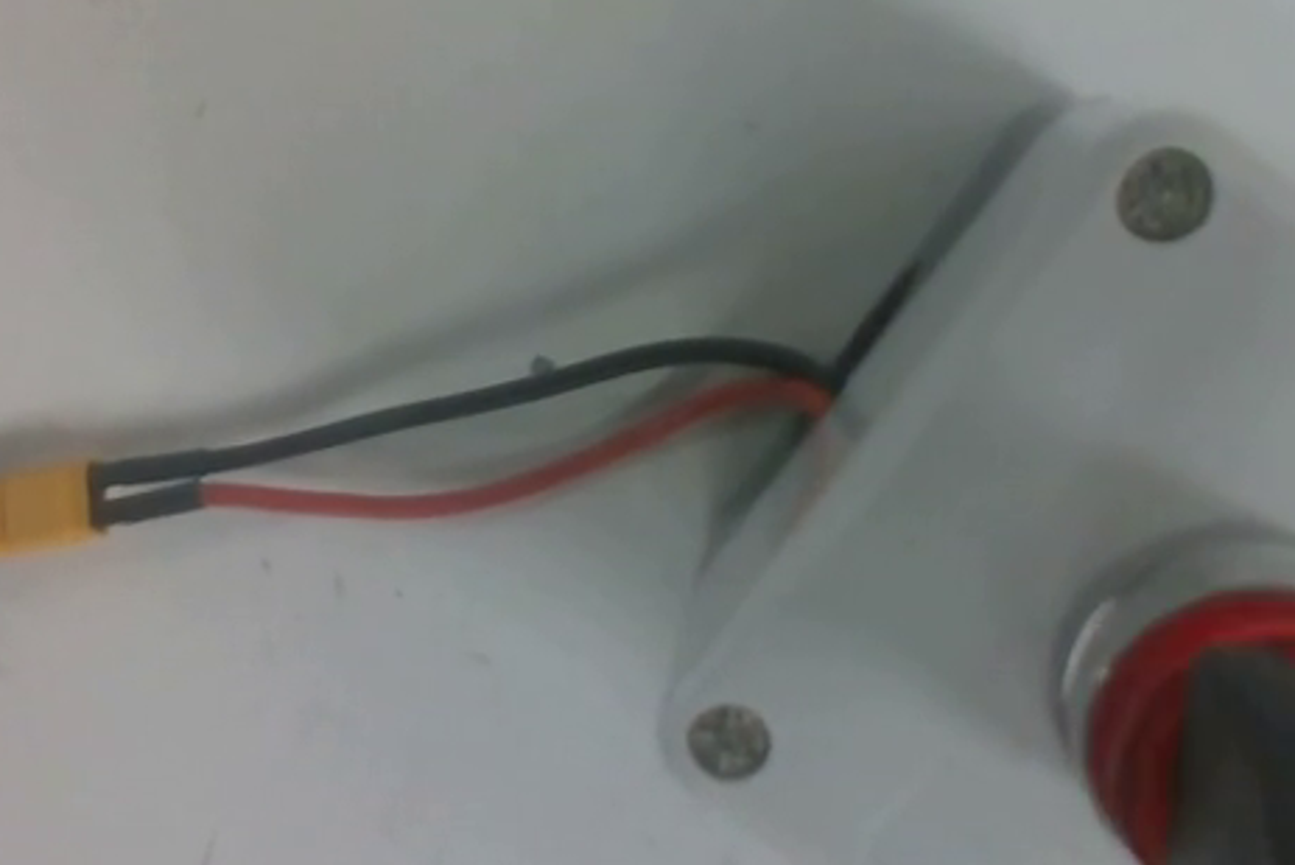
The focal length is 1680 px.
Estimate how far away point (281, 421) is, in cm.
21.9
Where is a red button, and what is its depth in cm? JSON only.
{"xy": [1150, 709], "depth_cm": 12.6}
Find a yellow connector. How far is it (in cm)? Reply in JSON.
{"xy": [37, 513], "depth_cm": 21.8}
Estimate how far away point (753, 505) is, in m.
0.215
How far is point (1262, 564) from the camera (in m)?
0.135
